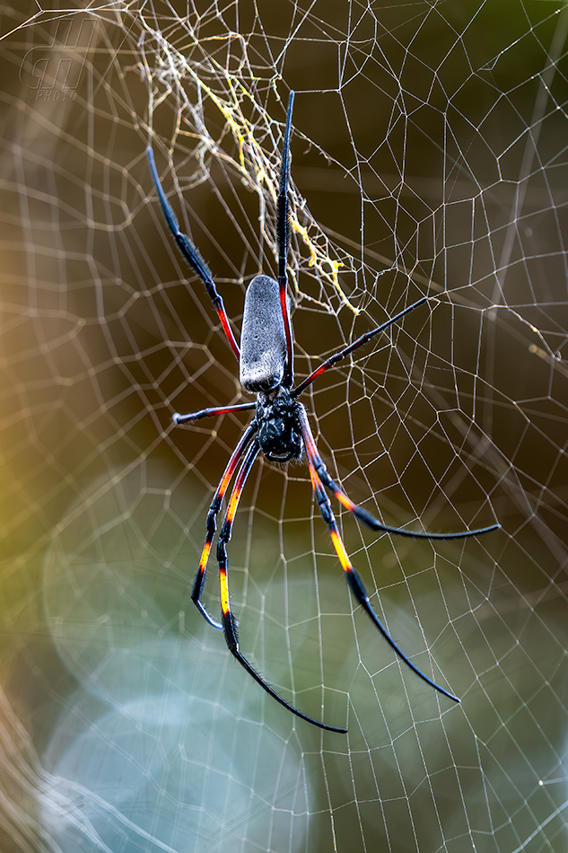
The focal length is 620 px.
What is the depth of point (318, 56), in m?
0.17
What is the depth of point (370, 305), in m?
0.14
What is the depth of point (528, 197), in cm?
16.0
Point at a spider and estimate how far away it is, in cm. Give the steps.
Pixel: (277, 424)
Edges: (291, 92), (327, 729)
Size in pixels = √((327 - 291)² + (729 - 92)²) = 638 px
Physical size ≈ 12.2 cm
Distance = focal length × physical size / size in pixels = 620 × 12.2 / 638 = 11.9 cm
